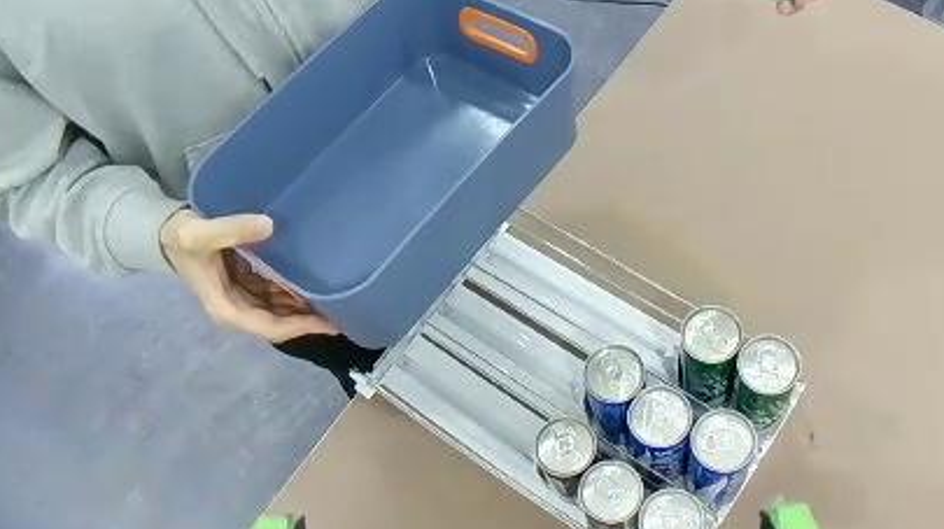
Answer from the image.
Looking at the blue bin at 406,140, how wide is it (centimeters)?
approx. 28.7 cm
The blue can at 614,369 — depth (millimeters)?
approx. 679 mm
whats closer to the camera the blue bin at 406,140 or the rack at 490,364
the blue bin
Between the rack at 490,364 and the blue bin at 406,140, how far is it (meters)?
approx. 0.249 m
